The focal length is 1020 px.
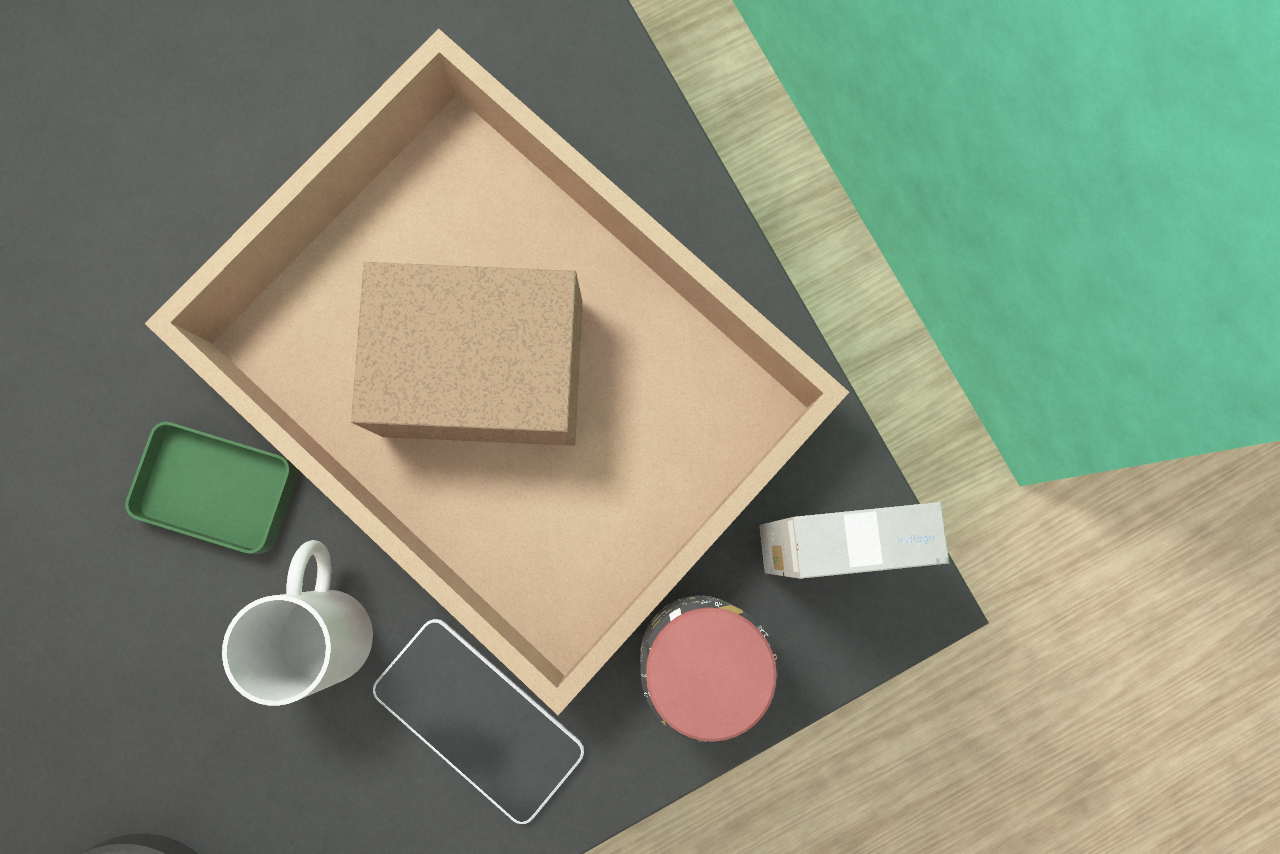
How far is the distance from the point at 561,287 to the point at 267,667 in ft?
1.112

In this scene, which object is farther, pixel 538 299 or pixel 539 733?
pixel 539 733

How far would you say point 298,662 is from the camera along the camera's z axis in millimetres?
765

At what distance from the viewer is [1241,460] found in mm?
1515

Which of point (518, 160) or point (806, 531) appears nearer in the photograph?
point (806, 531)

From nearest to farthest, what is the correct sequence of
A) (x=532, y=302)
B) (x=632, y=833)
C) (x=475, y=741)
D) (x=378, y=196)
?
1. (x=532, y=302)
2. (x=475, y=741)
3. (x=378, y=196)
4. (x=632, y=833)

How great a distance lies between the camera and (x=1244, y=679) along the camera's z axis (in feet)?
4.842

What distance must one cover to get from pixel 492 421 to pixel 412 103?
0.860 ft

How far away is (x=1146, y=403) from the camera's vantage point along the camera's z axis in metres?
1.071

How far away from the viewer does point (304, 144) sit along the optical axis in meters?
0.819

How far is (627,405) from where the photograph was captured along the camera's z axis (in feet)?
2.594

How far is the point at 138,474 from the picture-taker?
764 mm

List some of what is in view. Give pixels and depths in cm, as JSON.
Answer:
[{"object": "tray", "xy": [211, 488], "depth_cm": 78.2}, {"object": "jar", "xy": [707, 669], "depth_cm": 64.7}]

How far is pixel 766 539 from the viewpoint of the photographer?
0.748 metres

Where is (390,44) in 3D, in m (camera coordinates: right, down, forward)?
(-0.202, -0.310, 0.830)

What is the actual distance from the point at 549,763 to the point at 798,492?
0.901 feet

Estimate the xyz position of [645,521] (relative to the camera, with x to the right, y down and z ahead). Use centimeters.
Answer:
(0.4, 7.2, 78.0)

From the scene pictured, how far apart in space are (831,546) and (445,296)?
1.026ft
